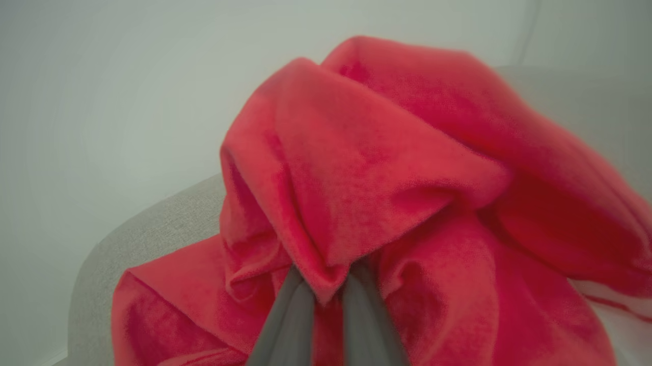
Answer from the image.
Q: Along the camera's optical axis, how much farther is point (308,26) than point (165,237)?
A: 0.215 m
